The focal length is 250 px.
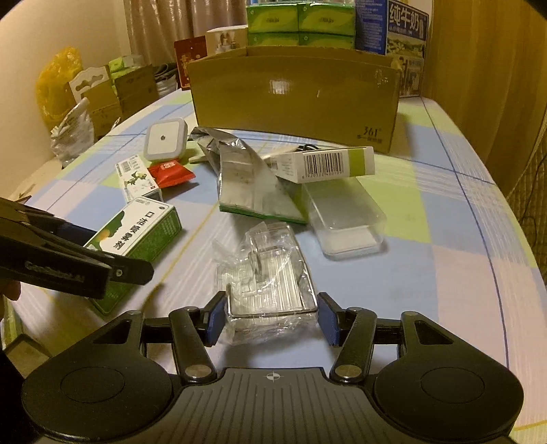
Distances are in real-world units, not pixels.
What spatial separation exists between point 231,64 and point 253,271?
0.331 m

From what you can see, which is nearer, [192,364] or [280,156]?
[192,364]

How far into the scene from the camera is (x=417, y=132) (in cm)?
40.1

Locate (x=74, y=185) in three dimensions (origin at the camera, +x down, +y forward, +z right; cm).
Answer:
(-8.5, 33.2, -33.8)

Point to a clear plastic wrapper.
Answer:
(266, 273)

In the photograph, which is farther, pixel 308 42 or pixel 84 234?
pixel 308 42

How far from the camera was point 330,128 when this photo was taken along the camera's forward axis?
1.137ft

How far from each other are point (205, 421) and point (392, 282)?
186 mm

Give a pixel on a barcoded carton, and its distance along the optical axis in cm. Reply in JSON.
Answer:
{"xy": [325, 164], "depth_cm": 19.4}

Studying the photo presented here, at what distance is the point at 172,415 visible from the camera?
0.131ft

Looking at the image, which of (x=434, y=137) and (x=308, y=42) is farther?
(x=308, y=42)

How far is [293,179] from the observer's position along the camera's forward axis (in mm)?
203

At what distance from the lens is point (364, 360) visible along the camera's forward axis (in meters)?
0.061

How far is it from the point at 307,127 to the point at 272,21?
14.87 inches

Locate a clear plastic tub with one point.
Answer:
[345, 219]

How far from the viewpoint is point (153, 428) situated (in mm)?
35

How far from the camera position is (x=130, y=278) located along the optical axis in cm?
14.9

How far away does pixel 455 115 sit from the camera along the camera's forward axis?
0.587 metres

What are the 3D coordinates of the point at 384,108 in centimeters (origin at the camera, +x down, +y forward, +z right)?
(-17.0, 28.9, 14.9)

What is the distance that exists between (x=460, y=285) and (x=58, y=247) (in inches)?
11.25
